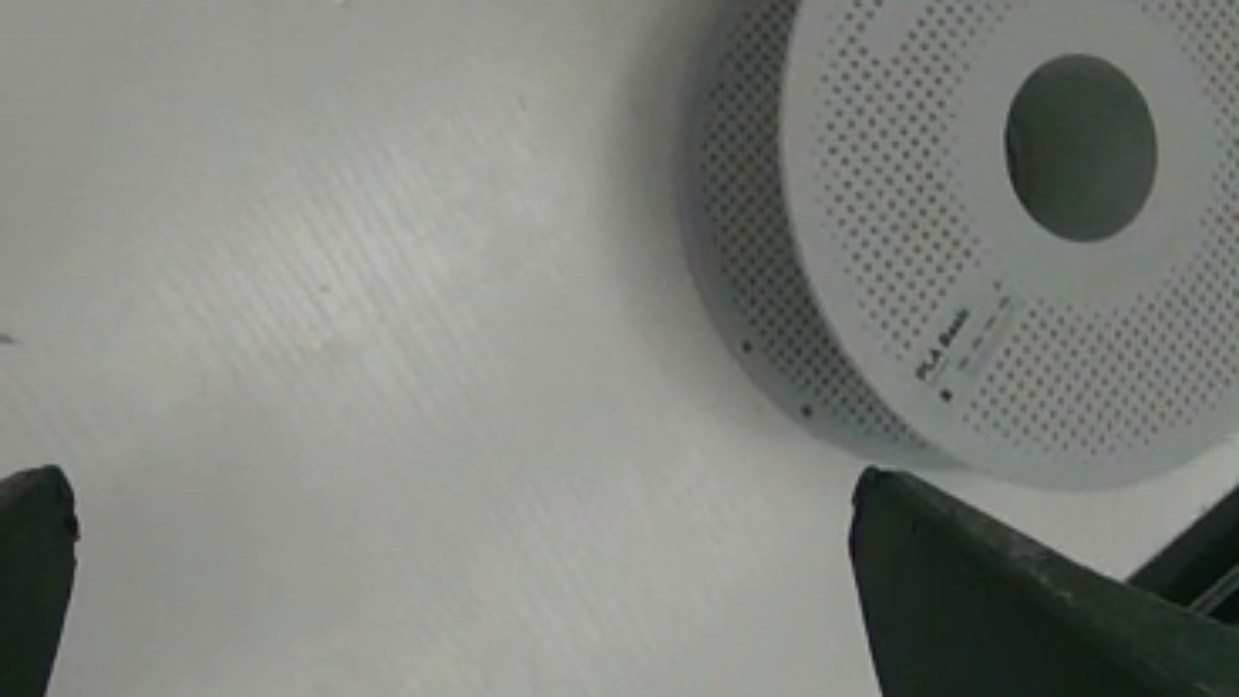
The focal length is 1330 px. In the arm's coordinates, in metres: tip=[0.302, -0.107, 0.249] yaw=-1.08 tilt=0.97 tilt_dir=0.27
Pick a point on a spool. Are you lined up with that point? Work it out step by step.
Spool: at (1038, 163)
Going straight down, the gripper lands at: (218, 450)
Gap right in the picture ≈ 0.249 m
Gap up in the picture ≈ 0.089 m
Picture right, in the arm's axes = (cos(yaw), sin(yaw)) = (cos(-1.08), sin(-1.08)) = (0.471, -0.882)
Picture up, in the arm's axes = (-sin(yaw), cos(yaw)) = (0.882, 0.471)
Move = gap right × picture right + gap up × picture up = 0.249 × (0.471, -0.882) + 0.089 × (0.882, 0.471) = (0.196, -0.178) m
Goal = tip + move = (0.302, -0.107) + (0.196, -0.178) = (0.498, -0.285) m
Distance to move = √(0.196² + (-0.178)²) = 0.265 m
Lined up (within 0.02 m)? 0.265 ≥ 0.02, so no
